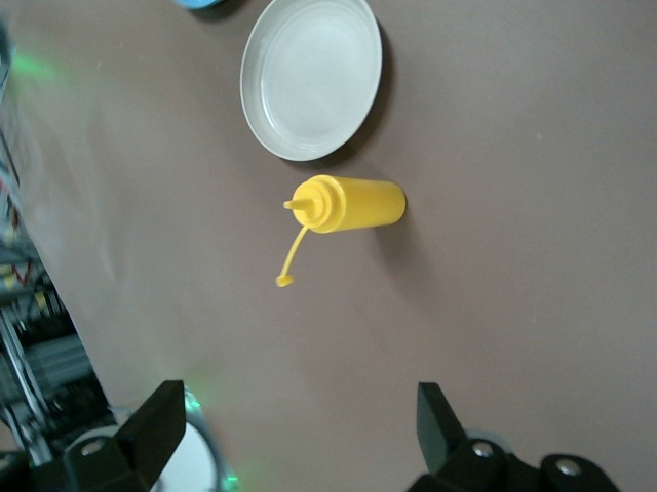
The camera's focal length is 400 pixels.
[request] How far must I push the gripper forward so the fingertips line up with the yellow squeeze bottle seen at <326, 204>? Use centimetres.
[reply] 14.8 centimetres forward.
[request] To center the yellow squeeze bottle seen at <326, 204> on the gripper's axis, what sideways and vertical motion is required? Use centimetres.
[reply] 0.9 centimetres right, 7.6 centimetres up.
